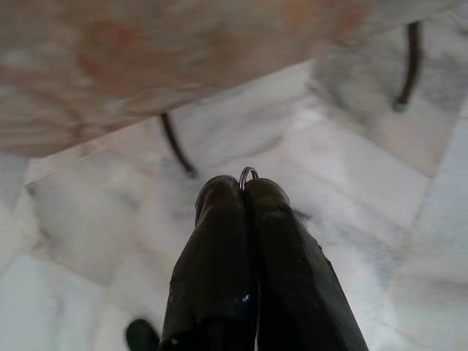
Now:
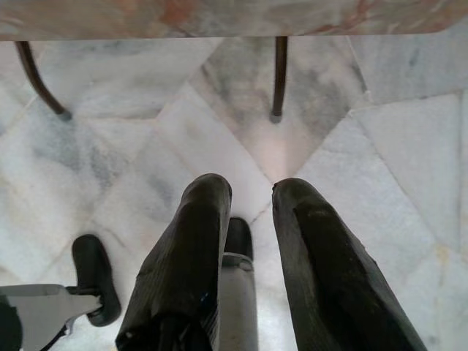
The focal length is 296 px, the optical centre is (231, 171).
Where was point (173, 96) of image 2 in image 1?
[288, 120]
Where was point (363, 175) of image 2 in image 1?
out of view
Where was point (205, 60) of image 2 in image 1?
[307, 77]
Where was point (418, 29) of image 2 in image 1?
out of view
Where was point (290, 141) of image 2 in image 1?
[424, 125]
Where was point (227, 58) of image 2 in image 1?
[329, 69]
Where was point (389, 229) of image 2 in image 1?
out of view
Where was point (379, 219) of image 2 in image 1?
out of view
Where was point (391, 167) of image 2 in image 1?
out of view
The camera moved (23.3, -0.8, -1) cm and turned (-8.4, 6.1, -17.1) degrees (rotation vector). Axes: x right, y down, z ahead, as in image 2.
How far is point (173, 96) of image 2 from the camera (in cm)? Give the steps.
Match in image 1: (288, 120)
Lens distortion: small
Without the rotation = (288, 120) rotated by (8.4, -6.1, 17.1) degrees = (277, 91)
Parallax in x = 277 - 173 = 104 px
Pixels from centre = 277 - 231 = 46 px
Depth = (focal length * move right - pixels from centre * move ahead) / parallax = (296 * 23.3 - 46 * (-1)) / 104 = (6896.8 - (-46)) / 104 = 6942.8 / 104 = 66.8 cm
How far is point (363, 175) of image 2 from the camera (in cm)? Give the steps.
Match in image 1: out of view, so can't triangulate
Estimated depth ≈ 64.7 cm
